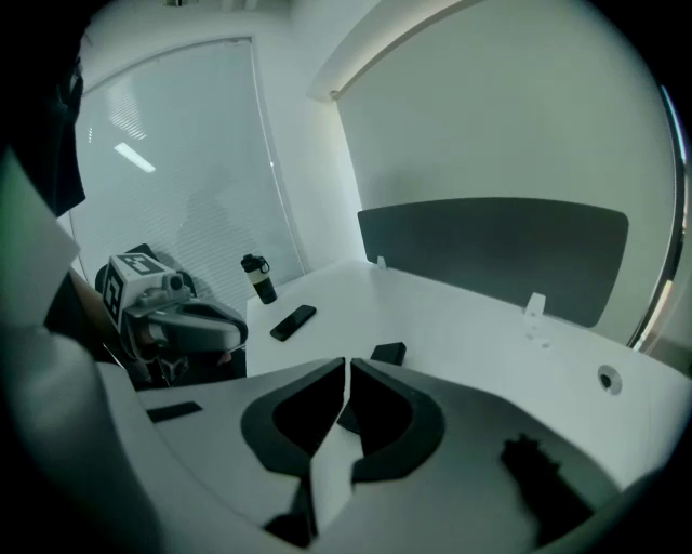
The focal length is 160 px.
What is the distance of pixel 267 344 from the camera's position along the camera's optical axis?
41.1 cm

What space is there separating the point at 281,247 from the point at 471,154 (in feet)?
2.832

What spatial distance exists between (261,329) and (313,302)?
0.196m

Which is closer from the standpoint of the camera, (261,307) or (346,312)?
(346,312)

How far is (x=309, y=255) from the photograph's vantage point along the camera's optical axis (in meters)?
0.877

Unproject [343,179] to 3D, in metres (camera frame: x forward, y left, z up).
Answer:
(0.846, 0.017, 0.546)

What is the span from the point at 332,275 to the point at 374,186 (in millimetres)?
477

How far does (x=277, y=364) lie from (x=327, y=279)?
0.430 m

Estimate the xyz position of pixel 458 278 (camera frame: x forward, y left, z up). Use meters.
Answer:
(0.407, -0.317, -0.008)

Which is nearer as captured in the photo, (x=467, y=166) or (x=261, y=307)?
(x=467, y=166)

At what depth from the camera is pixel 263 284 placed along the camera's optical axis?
60.3 centimetres

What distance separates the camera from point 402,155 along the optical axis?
1.749ft

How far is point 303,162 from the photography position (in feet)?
2.411

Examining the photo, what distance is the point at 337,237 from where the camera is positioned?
92.0 centimetres

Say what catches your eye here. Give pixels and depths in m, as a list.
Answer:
- case [387, 354]: 0.270 m

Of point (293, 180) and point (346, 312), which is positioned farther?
point (293, 180)

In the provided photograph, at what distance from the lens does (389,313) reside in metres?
0.418

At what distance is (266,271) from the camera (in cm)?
60.9
